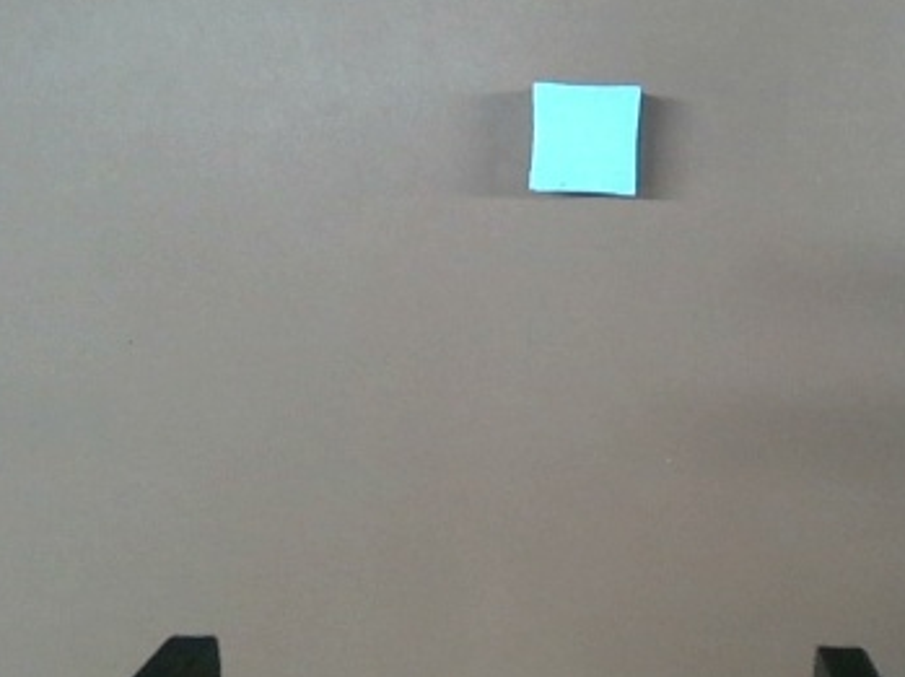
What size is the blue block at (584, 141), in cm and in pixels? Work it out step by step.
Physical size ≈ 5.6 cm
Edges: (582, 191), (588, 87)
Size in the image = √((588 - 582)² + (191 - 87)²) = 104 px
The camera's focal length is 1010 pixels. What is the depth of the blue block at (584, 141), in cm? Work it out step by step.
Depth = focal length × physical size / size in the image = 1010 × 5.6 / 104 = 54.4 cm
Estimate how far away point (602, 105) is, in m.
0.55
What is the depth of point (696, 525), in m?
0.65
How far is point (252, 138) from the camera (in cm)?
61.5
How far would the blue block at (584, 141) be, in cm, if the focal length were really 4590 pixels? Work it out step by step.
Depth = focal length × physical size / size in the image = 4590 × 5.6 / 104 = 247.2 cm
